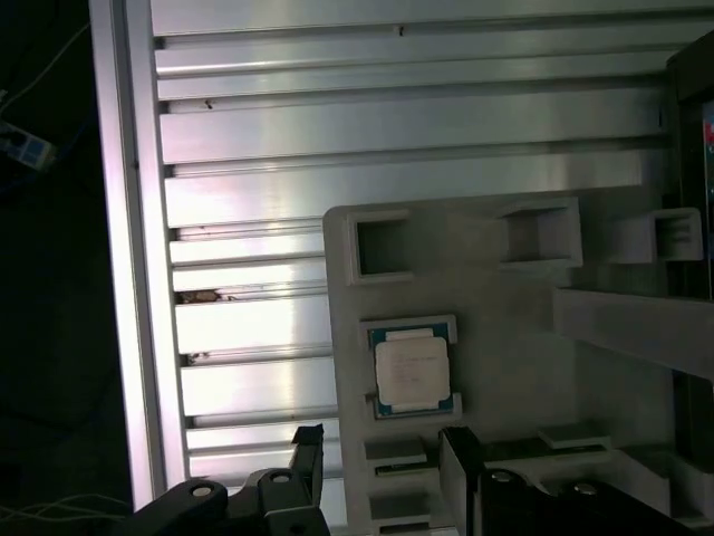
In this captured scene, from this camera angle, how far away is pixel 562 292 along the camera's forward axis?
26.9 centimetres

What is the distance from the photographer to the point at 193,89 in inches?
10.66

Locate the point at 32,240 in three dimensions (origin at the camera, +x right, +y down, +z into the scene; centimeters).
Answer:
(-77.5, -7.9, 104.3)

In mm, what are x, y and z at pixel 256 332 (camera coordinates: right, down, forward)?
(-63, 37, 277)

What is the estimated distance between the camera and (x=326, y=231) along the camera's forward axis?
271mm

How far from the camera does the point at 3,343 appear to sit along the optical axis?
1052 millimetres

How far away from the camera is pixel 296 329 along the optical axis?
278 mm

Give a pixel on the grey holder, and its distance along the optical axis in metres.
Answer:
(502, 324), 0.276 metres

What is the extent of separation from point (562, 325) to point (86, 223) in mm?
1109

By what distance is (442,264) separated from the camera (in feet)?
0.897

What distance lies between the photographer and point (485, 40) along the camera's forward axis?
27.7cm

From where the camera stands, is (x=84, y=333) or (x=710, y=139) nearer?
(x=710, y=139)

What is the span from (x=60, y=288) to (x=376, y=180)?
106.8cm

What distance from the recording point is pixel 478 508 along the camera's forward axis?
0.108 metres

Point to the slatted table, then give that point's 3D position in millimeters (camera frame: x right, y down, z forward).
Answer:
[257,145], at (-62, -79, 273)

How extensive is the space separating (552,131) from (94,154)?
3.581ft

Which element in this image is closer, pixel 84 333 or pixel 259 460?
pixel 259 460

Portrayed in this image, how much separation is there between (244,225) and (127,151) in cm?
8.6
